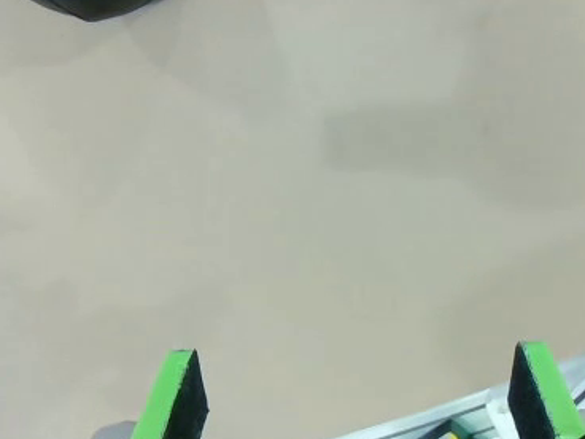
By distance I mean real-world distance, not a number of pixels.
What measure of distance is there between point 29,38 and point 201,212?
0.144 metres

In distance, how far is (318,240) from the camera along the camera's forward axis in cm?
31.4

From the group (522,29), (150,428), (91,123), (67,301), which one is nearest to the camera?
(150,428)

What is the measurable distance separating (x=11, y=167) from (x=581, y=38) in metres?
0.335

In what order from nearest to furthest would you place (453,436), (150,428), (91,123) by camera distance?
1. (150,428)
2. (91,123)
3. (453,436)

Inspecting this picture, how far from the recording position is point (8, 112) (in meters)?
0.323

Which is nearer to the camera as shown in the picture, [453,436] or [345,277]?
[345,277]

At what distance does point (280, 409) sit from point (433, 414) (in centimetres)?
20.4

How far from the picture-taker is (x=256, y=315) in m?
0.341

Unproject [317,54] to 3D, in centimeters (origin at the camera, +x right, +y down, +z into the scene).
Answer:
(1.1, -8.1, 27.7)

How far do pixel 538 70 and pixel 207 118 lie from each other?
171mm

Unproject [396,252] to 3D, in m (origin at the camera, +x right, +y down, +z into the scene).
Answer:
(0.056, 0.018, 0.308)

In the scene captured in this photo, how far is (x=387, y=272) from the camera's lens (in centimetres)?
31.4

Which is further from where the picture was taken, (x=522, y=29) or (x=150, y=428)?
(x=522, y=29)

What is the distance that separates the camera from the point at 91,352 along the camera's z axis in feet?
1.246

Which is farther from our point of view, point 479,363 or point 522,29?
point 479,363

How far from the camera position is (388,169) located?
292 millimetres

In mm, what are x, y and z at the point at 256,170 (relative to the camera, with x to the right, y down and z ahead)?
(-19, -26, 306)

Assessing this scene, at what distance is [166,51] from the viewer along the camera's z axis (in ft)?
0.954

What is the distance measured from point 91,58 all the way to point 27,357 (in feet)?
0.759

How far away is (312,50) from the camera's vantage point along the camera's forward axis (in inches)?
10.87

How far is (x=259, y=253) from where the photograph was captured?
0.324 meters

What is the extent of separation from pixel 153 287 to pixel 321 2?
194 millimetres
